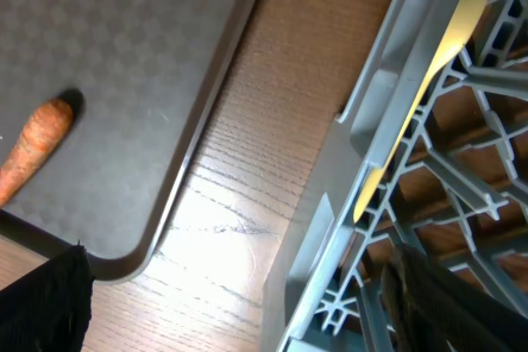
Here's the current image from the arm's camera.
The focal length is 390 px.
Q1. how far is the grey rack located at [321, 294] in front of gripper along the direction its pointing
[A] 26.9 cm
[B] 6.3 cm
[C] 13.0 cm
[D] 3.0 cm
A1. [B]

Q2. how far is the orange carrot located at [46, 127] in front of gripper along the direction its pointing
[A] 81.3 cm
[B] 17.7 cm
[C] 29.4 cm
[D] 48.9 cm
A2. [B]

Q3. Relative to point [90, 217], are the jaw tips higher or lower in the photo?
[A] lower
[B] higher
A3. [A]

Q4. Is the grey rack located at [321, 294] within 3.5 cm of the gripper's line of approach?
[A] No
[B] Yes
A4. [A]

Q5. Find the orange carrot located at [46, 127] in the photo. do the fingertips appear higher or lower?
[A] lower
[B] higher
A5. [A]

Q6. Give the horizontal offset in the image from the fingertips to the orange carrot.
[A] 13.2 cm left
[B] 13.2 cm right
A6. [A]

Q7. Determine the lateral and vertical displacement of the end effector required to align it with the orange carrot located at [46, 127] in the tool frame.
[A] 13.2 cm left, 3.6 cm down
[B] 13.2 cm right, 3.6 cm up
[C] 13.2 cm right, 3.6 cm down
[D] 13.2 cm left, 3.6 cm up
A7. [A]

